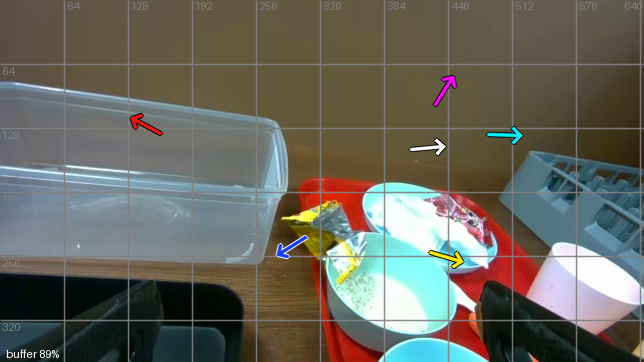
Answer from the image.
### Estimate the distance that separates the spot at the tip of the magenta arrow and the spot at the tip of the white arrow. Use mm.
142

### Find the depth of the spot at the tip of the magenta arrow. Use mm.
609

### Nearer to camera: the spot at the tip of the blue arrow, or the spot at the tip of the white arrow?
spot at the tip of the blue arrow

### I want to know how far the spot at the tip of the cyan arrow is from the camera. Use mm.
697

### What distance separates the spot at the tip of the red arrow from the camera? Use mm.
389

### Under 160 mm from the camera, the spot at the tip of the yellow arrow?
no

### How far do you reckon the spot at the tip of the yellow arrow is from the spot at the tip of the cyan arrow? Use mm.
451

